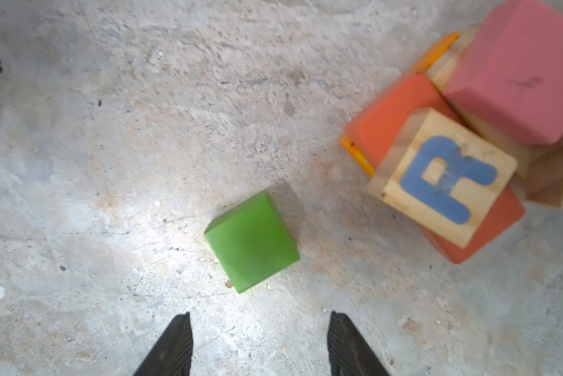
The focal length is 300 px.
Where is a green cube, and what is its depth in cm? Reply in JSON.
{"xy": [252, 242], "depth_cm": 12.8}
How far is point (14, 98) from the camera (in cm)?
14.0
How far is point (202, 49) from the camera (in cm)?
13.3
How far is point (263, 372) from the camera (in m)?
0.149
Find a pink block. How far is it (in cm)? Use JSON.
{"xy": [528, 69], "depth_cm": 8.6}
